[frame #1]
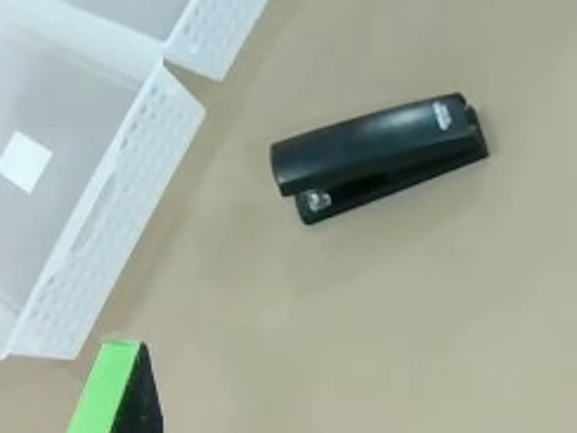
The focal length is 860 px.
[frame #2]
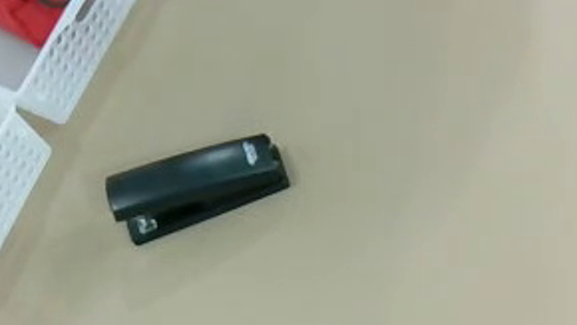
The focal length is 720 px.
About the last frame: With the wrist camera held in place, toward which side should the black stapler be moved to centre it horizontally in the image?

right

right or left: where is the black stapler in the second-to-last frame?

right

